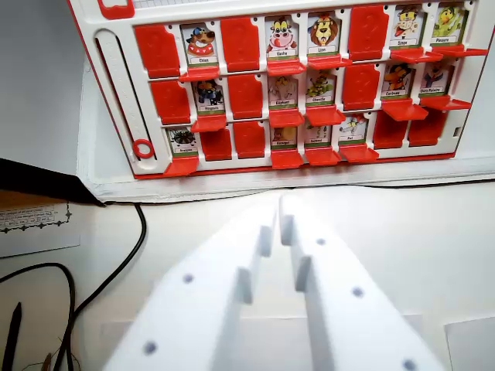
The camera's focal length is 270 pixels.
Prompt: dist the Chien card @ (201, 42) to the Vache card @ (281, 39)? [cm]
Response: 6.2 centimetres

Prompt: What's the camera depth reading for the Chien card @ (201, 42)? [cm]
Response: 21.0 centimetres

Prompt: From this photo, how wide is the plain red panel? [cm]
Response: 2.8 centimetres

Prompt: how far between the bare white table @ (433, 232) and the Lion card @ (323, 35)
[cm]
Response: 21.0 centimetres

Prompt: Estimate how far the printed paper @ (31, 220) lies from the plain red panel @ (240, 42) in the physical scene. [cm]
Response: 27.6 centimetres

